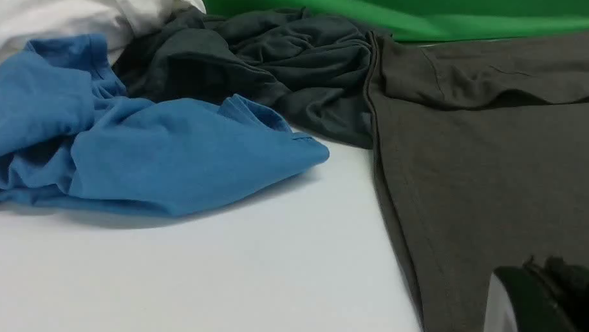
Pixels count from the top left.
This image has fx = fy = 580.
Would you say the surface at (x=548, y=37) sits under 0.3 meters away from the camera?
No

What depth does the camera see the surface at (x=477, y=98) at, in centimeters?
52.6 centimeters

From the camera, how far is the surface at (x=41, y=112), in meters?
0.398 meters

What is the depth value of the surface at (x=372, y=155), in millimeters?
460 millimeters

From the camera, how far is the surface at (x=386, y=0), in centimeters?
62.8 centimeters

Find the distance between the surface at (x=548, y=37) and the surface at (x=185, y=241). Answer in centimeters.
48.0 centimeters

